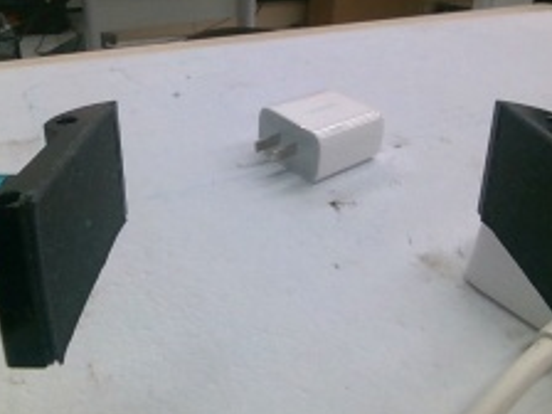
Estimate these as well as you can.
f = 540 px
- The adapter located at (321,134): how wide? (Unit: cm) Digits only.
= 6.1
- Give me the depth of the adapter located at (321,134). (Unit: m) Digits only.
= 0.258
